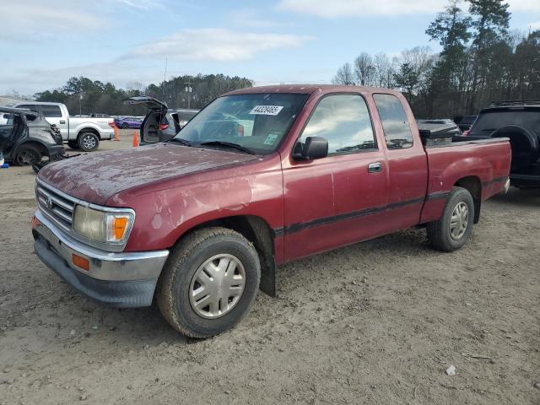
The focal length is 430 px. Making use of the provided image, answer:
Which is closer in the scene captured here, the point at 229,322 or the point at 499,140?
the point at 229,322

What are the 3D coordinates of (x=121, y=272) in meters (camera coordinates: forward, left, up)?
(2.66, 0.92, -0.43)

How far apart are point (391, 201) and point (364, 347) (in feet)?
5.17

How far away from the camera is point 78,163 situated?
348 centimetres

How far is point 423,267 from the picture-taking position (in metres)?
4.57

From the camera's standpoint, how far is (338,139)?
379 centimetres

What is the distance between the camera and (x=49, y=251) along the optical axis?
3.24 meters

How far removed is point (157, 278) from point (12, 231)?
386 cm

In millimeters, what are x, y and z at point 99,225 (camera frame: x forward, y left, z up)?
(2660, 1050, -143)

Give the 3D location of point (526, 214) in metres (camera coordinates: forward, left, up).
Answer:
(7.02, -4.18, -0.20)

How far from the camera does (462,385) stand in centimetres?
263

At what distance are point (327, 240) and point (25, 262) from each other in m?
3.16

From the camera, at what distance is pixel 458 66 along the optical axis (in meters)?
50.2

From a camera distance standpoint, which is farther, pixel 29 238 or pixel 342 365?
pixel 29 238

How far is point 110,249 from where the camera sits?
266 centimetres

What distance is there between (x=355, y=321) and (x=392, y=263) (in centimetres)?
150

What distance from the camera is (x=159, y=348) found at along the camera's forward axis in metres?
2.98

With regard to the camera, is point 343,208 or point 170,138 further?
point 170,138

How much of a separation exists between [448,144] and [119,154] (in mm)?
3550

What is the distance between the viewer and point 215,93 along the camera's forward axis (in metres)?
44.1

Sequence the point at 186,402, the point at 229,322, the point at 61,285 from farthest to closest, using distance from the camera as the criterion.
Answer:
the point at 61,285 > the point at 229,322 > the point at 186,402

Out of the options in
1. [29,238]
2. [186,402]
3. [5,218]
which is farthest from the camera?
[5,218]

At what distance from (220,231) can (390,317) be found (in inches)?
61.7
